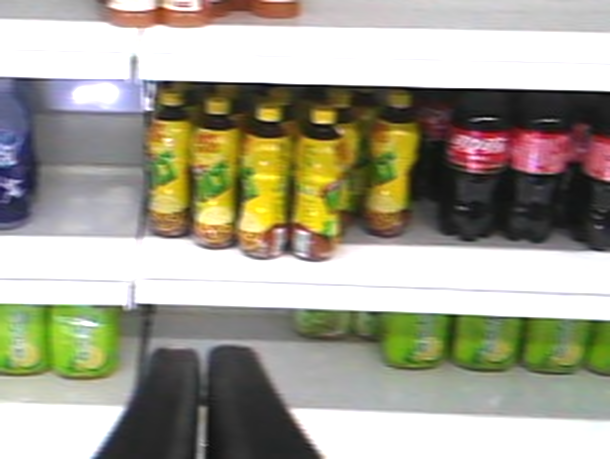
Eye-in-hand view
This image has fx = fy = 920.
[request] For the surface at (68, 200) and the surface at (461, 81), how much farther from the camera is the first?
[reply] The range offset of the surface at (68, 200) beyond the surface at (461, 81) is 28 cm.
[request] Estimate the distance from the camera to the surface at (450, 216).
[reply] The camera sees the surface at (450, 216) at a depth of 133 cm.
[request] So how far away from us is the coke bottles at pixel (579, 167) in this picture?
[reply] From the viewpoint of this photo, the coke bottles at pixel (579, 167) are 133 cm away.
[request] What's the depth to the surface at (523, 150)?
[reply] The estimated depth of the surface at (523, 150) from the camera is 128 cm.
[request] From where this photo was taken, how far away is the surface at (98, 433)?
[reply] Relative to the camera, the surface at (98, 433) sits at a depth of 130 cm.
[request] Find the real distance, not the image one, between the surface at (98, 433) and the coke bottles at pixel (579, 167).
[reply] The actual distance between the surface at (98, 433) and the coke bottles at pixel (579, 167) is close to 77 cm.
